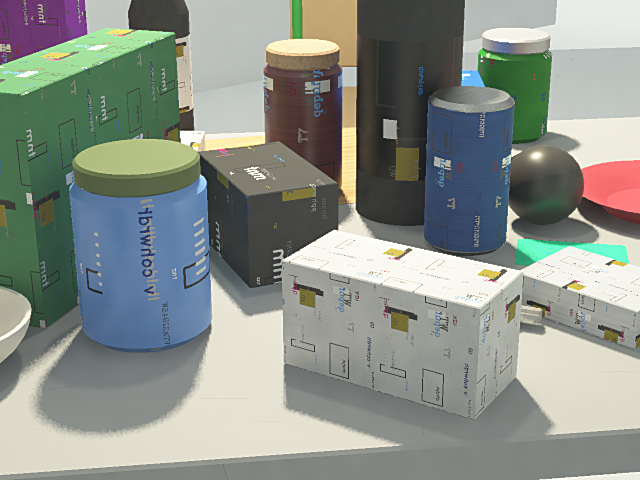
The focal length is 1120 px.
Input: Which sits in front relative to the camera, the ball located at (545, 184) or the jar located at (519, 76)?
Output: The ball
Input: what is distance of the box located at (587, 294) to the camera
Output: Approximately 745 millimetres
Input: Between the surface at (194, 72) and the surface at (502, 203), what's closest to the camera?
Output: The surface at (502, 203)
